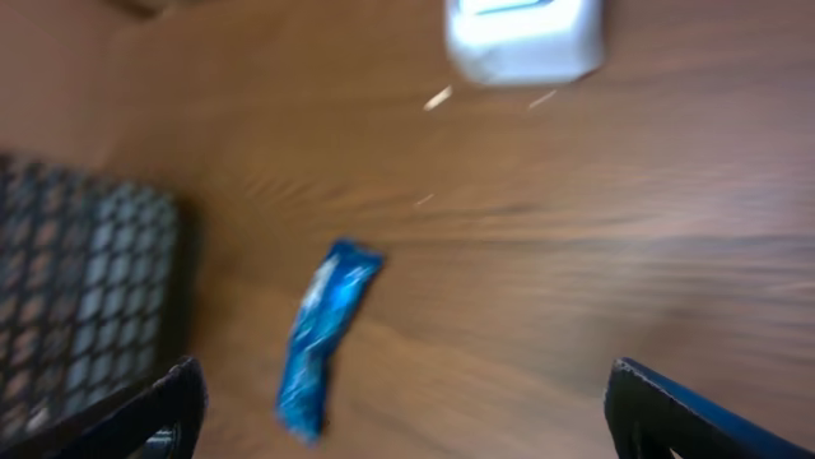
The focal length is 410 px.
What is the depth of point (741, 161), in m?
0.240
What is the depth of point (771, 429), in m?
0.222
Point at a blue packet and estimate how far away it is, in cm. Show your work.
Location: (349, 267)
Opposite edges: (288, 428), (355, 245)
Apparent size = √((355 - 288)² + (428 - 245)²) = 195 px
Actual size ≈ 18.2 cm
Distance from the camera = focal length × actual size / apparent size = 410 × 18.2 / 195 = 38.3 cm
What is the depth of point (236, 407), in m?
0.468
